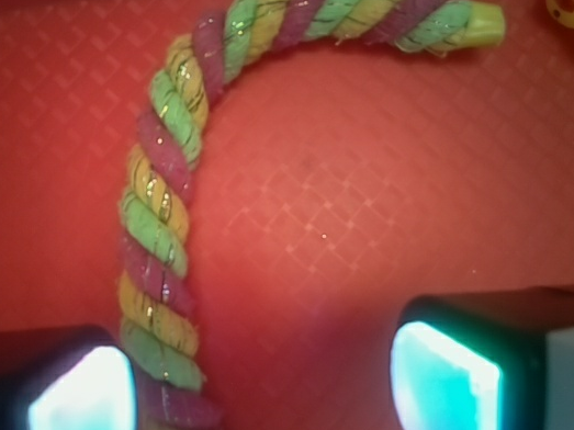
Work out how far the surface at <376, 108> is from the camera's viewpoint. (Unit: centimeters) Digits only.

11.0

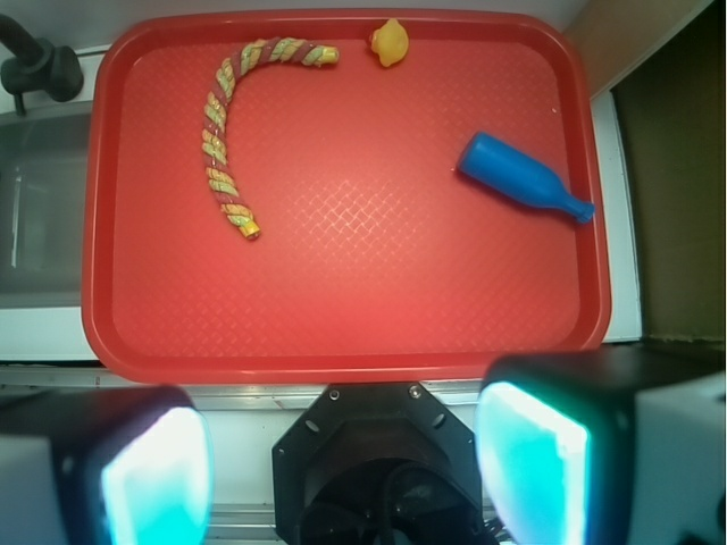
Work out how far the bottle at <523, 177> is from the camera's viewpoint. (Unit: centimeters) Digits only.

27.9

